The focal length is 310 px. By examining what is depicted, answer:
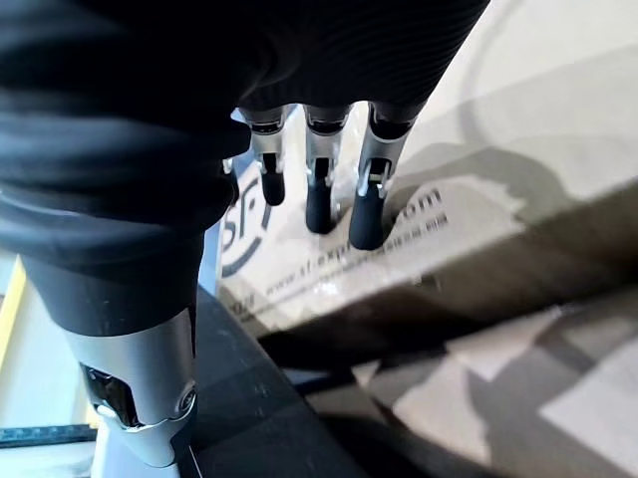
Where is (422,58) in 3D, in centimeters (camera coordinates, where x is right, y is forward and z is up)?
(2.8, 7.5, 4.6)

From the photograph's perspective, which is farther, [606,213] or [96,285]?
[606,213]

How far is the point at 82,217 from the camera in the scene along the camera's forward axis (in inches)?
2.03

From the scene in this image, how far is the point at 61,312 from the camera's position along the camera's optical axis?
0.199 feet

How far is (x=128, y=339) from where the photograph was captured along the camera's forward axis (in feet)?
0.217

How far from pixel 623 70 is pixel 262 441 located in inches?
6.43

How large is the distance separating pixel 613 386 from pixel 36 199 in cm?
15.2

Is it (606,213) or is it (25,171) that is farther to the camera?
(606,213)

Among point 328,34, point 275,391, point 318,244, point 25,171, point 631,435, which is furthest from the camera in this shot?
point 318,244

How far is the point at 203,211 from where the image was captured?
6.0 cm

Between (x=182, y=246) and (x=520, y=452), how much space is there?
0.125 metres

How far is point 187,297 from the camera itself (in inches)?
2.79

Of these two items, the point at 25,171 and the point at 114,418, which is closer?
the point at 25,171

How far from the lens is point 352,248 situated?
0.163 metres

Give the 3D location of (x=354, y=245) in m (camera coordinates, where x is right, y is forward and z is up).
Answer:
(0.025, 0.157, 0.004)

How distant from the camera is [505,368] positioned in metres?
0.119

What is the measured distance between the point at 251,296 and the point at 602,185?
0.617ft

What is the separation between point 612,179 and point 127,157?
0.387ft

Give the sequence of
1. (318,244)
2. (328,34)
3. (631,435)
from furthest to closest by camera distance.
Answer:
(318,244) > (631,435) > (328,34)

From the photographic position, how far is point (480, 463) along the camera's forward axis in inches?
4.38

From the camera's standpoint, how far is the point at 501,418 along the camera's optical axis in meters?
0.113

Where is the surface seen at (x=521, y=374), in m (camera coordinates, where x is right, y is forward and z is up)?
(0.079, 0.115, -0.044)

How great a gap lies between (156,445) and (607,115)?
16.1 cm
